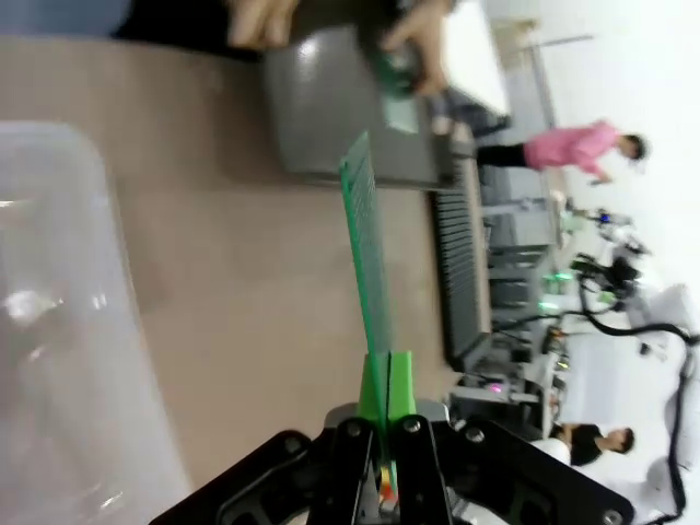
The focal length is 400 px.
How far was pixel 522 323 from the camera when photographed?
259.3 centimetres

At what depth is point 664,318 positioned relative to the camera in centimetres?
66.1

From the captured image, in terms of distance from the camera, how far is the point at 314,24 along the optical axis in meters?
0.401

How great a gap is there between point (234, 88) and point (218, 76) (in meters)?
0.024

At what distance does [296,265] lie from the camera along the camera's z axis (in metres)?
0.477

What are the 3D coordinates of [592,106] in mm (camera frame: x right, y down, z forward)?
(2372, -1587, 3164)

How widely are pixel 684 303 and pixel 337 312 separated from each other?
0.738m

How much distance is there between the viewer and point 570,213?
2532 millimetres

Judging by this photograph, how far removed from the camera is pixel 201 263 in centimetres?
37.0

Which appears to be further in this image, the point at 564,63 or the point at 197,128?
the point at 564,63

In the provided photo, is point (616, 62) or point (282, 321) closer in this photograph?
point (282, 321)

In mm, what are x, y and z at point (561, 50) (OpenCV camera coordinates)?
(2112, -2175, 3155)

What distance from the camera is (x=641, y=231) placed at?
10.518 feet

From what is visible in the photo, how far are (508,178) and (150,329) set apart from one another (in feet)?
12.686

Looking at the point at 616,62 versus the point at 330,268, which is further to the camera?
the point at 616,62

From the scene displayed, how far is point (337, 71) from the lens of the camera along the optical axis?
431mm

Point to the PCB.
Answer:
(366,263)

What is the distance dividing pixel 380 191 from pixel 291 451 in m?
0.552
